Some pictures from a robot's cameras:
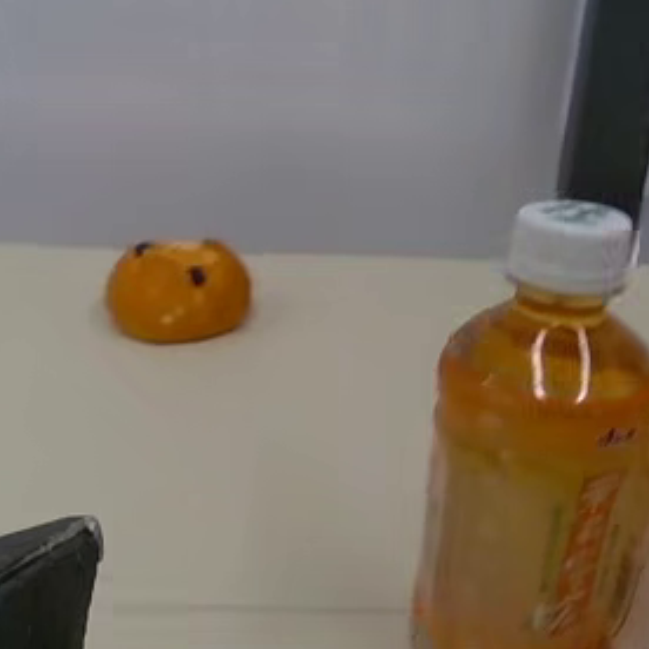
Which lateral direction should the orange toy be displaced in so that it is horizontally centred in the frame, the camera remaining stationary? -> right
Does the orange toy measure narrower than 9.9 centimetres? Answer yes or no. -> yes
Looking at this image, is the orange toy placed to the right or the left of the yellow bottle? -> left
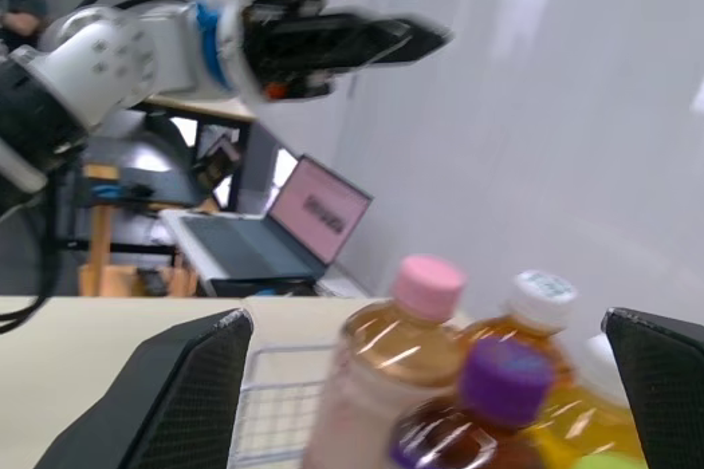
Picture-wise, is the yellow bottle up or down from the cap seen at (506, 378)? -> up
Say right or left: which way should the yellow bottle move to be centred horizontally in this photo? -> left
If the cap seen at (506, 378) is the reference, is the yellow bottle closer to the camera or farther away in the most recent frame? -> farther
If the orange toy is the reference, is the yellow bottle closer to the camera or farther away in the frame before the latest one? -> closer
